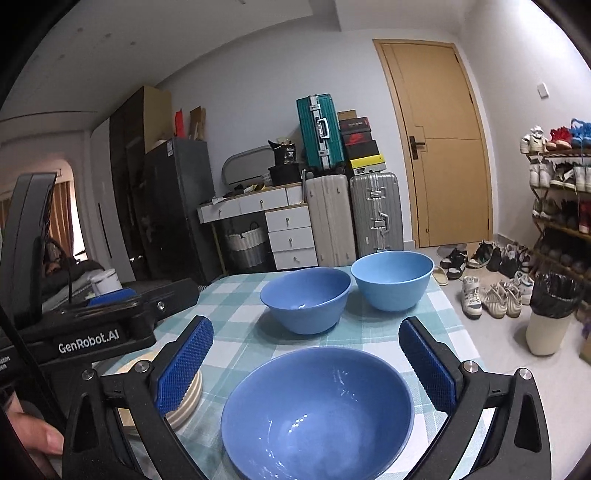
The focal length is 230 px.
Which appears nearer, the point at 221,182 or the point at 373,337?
the point at 373,337

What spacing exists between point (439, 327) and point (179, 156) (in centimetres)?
219.7

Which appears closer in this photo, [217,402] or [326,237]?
[217,402]

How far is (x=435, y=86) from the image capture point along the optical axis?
57.35 inches

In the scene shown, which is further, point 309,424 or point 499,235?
point 499,235

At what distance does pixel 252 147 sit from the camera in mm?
2040

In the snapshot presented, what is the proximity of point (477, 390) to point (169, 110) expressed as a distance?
3246 mm

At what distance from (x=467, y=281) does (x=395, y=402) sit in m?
1.182

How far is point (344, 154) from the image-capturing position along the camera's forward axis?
5.222 feet

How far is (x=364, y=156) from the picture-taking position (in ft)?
5.086

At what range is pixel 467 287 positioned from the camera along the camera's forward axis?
101.0cm

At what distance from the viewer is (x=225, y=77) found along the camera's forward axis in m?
1.835

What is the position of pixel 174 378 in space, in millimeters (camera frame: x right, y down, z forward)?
(-52, 49, 69)

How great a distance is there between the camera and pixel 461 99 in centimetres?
142.0

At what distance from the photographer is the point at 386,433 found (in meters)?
0.156

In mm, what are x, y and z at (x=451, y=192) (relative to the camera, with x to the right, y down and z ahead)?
(1402, -602, 1780)

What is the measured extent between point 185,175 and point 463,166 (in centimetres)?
263.4
